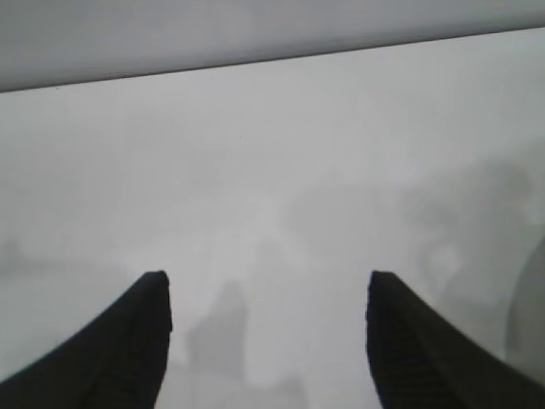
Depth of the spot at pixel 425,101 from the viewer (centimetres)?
31.9 cm.

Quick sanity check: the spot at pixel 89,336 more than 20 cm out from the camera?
No.

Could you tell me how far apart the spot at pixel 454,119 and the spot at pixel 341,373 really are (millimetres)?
174 mm.

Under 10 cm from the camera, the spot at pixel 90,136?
No.

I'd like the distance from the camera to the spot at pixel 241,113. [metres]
0.283 m.

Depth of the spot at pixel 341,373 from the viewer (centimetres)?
25.4 cm.

